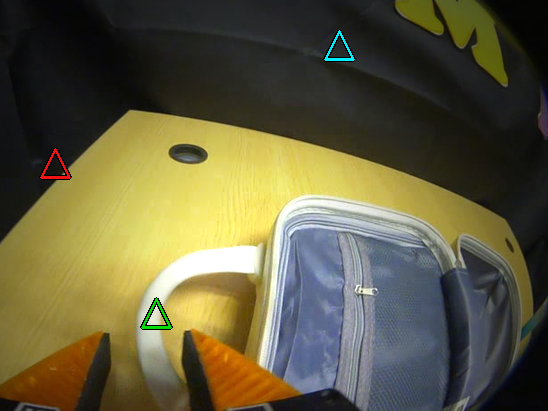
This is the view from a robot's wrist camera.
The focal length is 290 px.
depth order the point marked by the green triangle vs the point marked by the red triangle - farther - the point marked by the red triangle
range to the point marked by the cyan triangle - 36.8 centimetres
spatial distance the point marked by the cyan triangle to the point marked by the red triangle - 56.9 centimetres
